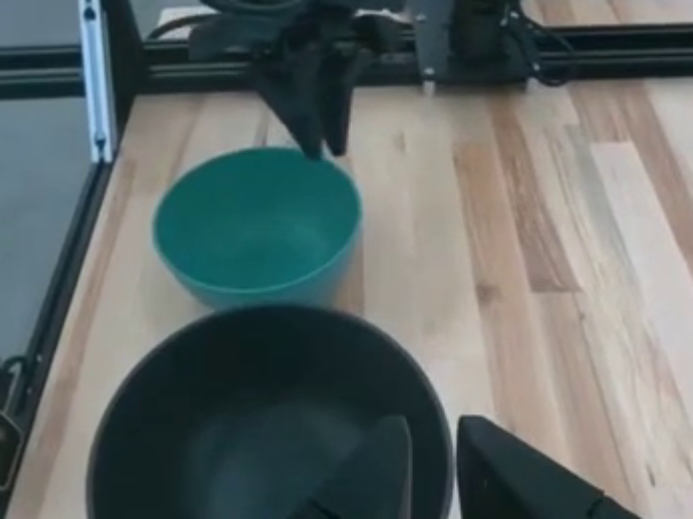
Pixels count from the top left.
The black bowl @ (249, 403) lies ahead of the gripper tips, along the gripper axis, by 20 cm.
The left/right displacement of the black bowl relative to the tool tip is 7 cm left.
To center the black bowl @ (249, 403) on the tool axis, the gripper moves 7 cm left and 10 cm down.
